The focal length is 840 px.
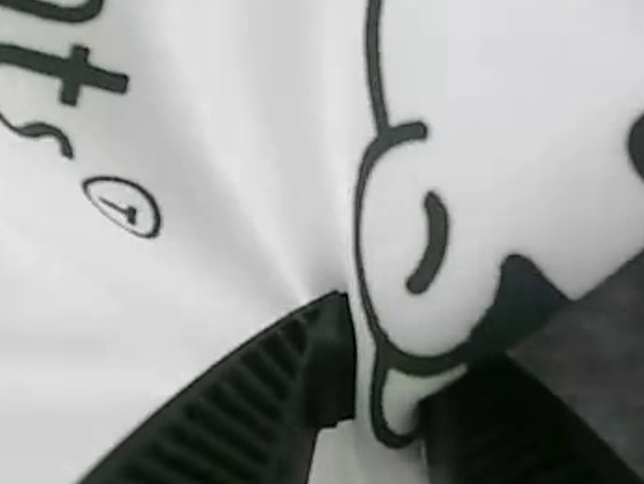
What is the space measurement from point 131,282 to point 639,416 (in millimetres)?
103

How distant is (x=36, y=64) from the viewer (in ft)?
0.44

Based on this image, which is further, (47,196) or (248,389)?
(47,196)

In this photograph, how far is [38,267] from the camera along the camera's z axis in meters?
0.15

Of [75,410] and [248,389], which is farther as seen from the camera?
[75,410]

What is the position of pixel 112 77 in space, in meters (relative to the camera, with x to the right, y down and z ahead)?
(-0.032, -0.026, 0.134)

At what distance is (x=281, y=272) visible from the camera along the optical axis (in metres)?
0.14

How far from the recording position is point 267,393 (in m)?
0.11

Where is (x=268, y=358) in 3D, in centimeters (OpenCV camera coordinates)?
(-0.7, 1.5, 11.5)

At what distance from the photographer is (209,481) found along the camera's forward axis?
0.10m

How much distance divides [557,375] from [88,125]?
99 millimetres

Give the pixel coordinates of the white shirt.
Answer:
(291,17)

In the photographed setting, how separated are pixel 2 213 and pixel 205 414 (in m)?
0.06

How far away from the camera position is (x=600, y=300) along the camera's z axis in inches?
6.20

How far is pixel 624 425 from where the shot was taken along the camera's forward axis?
17.0 centimetres

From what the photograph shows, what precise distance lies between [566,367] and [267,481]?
0.09 m

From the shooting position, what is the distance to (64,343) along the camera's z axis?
6.17 inches
